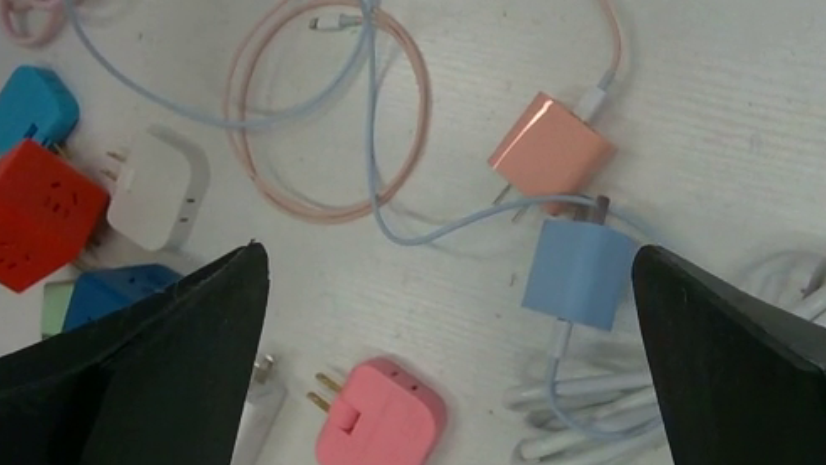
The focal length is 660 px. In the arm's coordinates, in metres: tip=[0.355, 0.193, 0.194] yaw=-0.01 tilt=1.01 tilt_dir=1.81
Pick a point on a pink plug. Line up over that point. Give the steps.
Pink plug: at (384, 425)
Going straight down, the gripper lands at: (577, 252)
Gap right in the image ≈ -0.105 m
Gap up in the image ≈ -0.088 m
Image right, in the arm's axes = (cos(yaw), sin(yaw)) = (cos(-0.01), sin(-0.01)) = (1.000, -0.010)
Image up, in the arm's axes = (-sin(yaw), cos(yaw)) = (0.010, 1.000)
Move = gap right × image right + gap up × image up = -0.105 × (1.000, -0.010) + (-0.088) × (0.010, 1.000) = (-0.106, -0.087) m
Goal = tip + move = (0.355, 0.193) + (-0.106, -0.087) = (0.249, 0.106) m
Distance to move = √((-0.106)² + (-0.087)²) = 0.137 m
Lined up before the move (within 0.02 m)? 0.137 ≥ 0.02, so no
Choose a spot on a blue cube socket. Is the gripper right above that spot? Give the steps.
Blue cube socket: at (36, 108)
Going straight down, the gripper lands at: (577, 252)
Gap right in the image ≈ -0.360 m
Gap up in the image ≈ 0.091 m
Image right, in the arm's axes = (cos(yaw), sin(yaw)) = (cos(-0.01), sin(-0.01)) = (1.000, -0.010)
Image up, in the arm's axes = (-sin(yaw), cos(yaw)) = (0.010, 1.000)
Move = gap right × image right + gap up × image up = -0.360 × (1.000, -0.010) + 0.091 × (0.010, 1.000) = (-0.359, 0.095) m
Goal = tip + move = (0.355, 0.193) + (-0.359, 0.095) = (-0.004, 0.288) m
Distance to move = √((-0.359)² + 0.095²) = 0.371 m
Lined up (within 0.02 m)? 0.371 ≥ 0.02, so no
